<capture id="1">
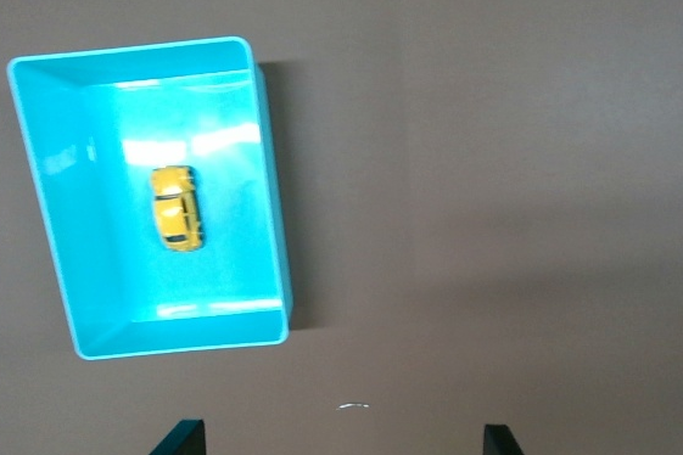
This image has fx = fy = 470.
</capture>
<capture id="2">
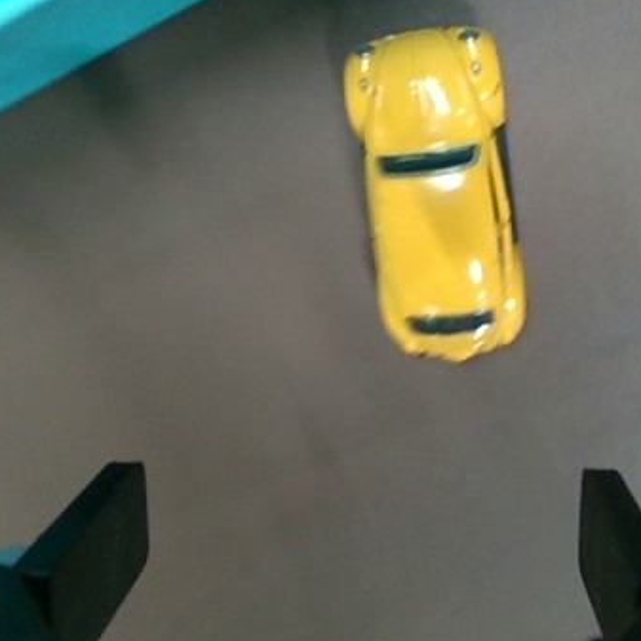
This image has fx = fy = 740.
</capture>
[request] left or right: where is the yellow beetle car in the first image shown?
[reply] left
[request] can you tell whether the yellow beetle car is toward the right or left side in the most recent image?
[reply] right
